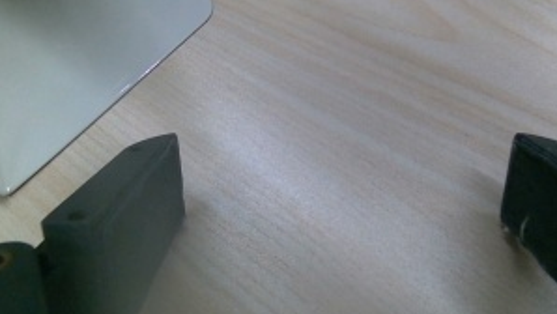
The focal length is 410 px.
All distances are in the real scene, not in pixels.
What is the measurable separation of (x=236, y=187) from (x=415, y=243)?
4.7cm

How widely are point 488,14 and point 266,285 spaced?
11.1 centimetres

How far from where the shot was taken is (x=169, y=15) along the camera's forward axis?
0.445ft

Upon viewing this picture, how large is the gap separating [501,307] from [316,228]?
0.046 m

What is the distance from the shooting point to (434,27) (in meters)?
0.127

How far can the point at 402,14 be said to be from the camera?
131mm

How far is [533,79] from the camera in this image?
116 mm

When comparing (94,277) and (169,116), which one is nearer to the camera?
(94,277)

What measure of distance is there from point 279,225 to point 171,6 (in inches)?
3.33

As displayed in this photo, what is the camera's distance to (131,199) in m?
0.071

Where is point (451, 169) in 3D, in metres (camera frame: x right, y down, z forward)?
(0.046, 0.003, 0.106)

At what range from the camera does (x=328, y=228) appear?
0.102 meters

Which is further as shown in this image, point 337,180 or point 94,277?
point 337,180

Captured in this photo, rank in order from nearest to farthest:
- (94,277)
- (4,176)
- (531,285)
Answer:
1. (94,277)
2. (531,285)
3. (4,176)

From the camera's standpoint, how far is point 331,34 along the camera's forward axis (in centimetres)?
12.9

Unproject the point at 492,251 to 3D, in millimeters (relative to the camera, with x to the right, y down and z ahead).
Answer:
(52, 23, 97)

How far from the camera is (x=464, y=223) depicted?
0.100 meters

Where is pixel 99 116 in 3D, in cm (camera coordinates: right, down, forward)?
(-5.1, -1.2, 12.1)

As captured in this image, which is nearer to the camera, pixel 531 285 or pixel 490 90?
pixel 531 285

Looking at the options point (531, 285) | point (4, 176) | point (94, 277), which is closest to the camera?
point (94, 277)

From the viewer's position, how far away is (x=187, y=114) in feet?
0.391

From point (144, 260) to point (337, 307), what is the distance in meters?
0.044

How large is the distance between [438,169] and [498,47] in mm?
49
